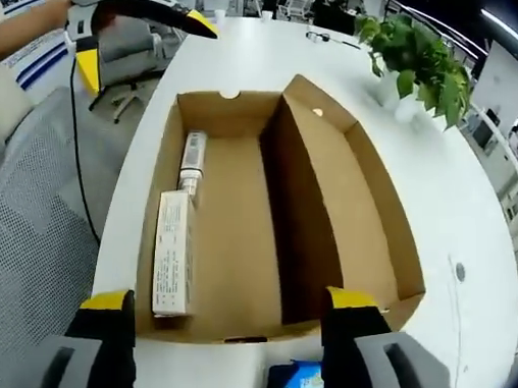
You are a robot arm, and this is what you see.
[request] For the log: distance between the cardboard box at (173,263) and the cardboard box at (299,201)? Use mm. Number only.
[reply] 143
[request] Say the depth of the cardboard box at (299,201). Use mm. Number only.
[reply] 223
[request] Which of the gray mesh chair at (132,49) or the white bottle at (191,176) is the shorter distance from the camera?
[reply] white bottle
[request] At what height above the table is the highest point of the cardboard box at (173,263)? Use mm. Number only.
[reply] 65
